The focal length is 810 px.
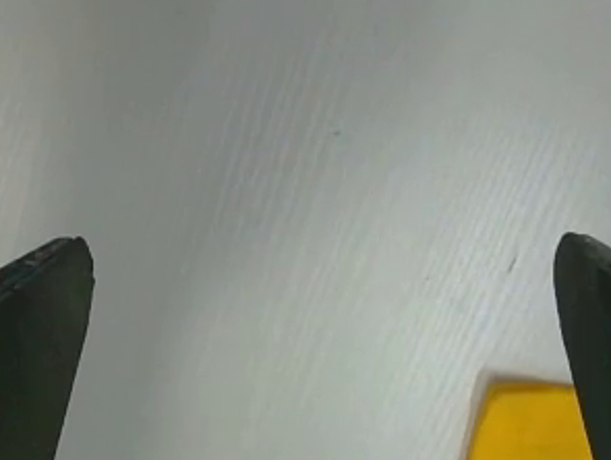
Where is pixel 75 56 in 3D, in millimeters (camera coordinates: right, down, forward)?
(-81, -61, 280)

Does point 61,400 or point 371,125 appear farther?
point 371,125

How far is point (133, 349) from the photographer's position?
12.31 inches

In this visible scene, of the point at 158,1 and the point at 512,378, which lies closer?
the point at 158,1

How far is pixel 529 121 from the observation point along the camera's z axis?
0.30 meters

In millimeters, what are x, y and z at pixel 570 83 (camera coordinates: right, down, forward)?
(100, -55, 299)

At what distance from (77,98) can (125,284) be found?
0.07 metres

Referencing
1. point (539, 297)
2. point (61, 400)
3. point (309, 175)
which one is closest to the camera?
point (61, 400)

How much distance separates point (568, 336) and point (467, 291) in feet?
0.57

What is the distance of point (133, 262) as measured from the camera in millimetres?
303

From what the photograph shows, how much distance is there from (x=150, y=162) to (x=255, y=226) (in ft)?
0.15

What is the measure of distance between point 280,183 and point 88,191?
0.229ft

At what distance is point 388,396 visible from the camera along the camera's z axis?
0.33 m

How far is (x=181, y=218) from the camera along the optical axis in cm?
30.0

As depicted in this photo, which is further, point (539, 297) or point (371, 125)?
point (539, 297)

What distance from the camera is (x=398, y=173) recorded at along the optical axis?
30.3cm

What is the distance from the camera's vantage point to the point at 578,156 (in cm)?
30.8

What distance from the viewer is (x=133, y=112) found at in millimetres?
287

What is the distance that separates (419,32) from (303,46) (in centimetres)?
4.3

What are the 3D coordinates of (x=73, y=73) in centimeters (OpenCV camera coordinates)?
(-8.2, -5.5, 28.2)

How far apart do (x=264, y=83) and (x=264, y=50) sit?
12 mm

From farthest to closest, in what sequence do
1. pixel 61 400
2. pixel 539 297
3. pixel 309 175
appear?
pixel 539 297
pixel 309 175
pixel 61 400

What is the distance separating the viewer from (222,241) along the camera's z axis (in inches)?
11.97
